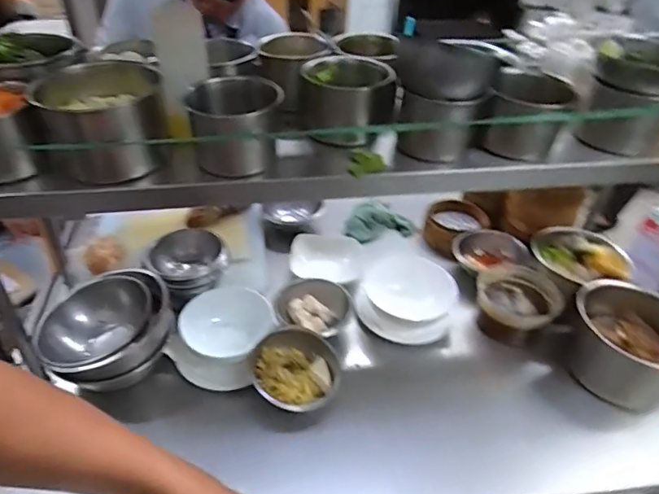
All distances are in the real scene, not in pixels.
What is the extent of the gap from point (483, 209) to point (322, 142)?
1.984 ft

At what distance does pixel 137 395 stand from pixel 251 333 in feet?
0.719

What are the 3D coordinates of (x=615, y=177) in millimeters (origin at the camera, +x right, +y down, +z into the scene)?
(395, -96, 705)

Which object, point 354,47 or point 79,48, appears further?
point 354,47

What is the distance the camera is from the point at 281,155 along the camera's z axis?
670mm

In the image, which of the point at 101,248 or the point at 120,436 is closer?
the point at 120,436

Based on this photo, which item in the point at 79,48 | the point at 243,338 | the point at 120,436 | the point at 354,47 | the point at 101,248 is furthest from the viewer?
the point at 101,248

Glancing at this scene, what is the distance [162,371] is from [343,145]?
1.630ft

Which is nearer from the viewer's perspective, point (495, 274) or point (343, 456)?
point (343, 456)

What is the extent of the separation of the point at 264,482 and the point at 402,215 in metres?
0.709

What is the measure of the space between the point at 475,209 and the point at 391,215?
191 millimetres

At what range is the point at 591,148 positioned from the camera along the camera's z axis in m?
0.725

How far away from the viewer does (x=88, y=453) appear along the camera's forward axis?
403 mm

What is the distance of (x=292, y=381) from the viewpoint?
2.604 ft

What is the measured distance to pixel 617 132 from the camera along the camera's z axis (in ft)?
2.296

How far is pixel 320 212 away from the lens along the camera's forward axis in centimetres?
111.6

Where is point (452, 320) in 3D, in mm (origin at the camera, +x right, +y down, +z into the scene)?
(233, 139, 954)

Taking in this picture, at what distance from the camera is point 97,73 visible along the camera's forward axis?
24.14 inches

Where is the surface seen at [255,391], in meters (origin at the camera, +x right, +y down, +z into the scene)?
(-0.123, 0.240, 0.815)

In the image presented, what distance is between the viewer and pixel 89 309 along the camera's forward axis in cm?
82.3

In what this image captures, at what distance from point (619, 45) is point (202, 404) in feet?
2.711

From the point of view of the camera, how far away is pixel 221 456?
0.771 m

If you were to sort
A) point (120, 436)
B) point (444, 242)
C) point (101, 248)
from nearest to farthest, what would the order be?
point (120, 436) < point (101, 248) < point (444, 242)
